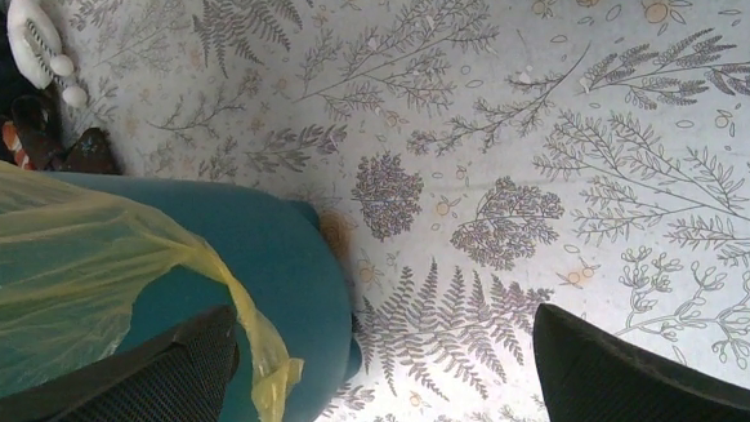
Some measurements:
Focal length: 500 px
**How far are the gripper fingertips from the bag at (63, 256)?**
It's 13.3 cm.

